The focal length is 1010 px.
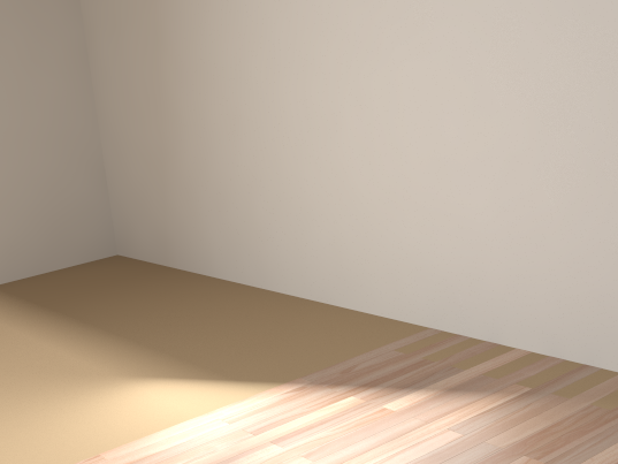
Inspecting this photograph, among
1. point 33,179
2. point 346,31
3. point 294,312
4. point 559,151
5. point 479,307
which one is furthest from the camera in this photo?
point 33,179

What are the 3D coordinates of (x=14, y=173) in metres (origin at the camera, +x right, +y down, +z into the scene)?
(-1.86, -0.38, 6.60)

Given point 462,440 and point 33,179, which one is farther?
point 33,179

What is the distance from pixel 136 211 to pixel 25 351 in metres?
1.81

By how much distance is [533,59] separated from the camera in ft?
11.8

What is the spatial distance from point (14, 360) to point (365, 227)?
1732 millimetres

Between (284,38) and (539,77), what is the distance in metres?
1.64

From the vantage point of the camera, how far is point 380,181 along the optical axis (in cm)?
452

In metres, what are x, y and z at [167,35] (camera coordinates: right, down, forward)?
(-0.82, -1.14, 5.84)

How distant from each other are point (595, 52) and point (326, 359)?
1.69m

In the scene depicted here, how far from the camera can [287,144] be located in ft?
16.6

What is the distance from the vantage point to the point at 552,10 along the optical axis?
3.48 metres

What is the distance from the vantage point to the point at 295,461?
3.32 m

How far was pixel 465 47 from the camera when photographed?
388 cm

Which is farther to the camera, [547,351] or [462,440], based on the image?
[547,351]

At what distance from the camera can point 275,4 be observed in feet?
16.0

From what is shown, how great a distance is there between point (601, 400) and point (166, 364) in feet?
6.31

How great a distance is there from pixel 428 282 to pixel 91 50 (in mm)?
3358

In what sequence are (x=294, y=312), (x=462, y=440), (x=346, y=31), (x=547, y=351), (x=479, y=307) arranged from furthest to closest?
1. (x=294, y=312)
2. (x=346, y=31)
3. (x=479, y=307)
4. (x=547, y=351)
5. (x=462, y=440)

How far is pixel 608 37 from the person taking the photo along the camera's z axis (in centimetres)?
331

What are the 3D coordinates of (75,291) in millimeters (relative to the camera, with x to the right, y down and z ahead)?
(-1356, 337, 6124)

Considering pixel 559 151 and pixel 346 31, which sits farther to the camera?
pixel 346 31

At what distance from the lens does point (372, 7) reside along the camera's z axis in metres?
4.29
